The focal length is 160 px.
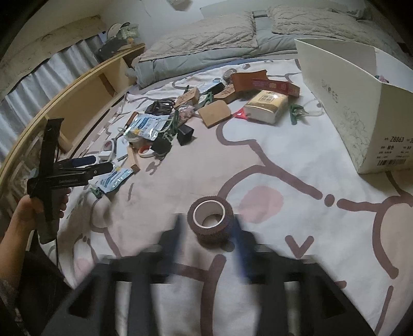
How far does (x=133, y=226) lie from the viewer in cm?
18.9

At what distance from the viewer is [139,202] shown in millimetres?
215

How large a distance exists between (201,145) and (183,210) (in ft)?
0.369

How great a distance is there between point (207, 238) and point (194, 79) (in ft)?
1.682

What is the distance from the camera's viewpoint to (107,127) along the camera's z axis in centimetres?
51.4

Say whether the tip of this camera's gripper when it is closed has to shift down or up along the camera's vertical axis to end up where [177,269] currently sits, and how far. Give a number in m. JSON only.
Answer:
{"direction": "down", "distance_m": 0.051}

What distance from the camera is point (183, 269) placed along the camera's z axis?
5.19 inches

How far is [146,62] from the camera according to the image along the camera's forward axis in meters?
0.697

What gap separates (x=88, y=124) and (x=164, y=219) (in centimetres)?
102.3

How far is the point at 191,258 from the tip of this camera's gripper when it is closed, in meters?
0.044

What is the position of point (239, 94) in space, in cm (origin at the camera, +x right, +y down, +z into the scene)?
(6.9, -18.3, 31.0)

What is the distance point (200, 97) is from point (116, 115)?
1.387 feet

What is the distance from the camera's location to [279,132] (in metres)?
0.207

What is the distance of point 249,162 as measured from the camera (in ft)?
0.627

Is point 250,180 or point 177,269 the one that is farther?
point 250,180

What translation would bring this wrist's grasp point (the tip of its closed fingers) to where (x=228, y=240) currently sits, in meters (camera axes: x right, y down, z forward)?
(0.018, 0.022, 0.011)

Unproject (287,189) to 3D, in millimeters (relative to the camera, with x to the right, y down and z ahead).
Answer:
(83, 12, 151)

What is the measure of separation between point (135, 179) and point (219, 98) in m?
0.240

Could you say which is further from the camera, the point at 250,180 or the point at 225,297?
the point at 250,180

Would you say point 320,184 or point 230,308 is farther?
point 320,184

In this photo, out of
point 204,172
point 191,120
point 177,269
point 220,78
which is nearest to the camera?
point 177,269

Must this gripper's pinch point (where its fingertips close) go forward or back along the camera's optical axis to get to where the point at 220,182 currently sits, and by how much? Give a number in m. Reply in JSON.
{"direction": "forward", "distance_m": 0.058}

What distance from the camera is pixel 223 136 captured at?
24.6 centimetres

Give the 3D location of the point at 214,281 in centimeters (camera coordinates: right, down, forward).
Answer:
(0.6, 9.0, 11.8)

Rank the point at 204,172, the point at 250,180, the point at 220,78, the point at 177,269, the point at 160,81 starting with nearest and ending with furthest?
the point at 177,269, the point at 250,180, the point at 204,172, the point at 220,78, the point at 160,81

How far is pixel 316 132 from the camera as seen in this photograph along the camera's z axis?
183 mm

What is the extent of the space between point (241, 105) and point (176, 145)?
155 mm
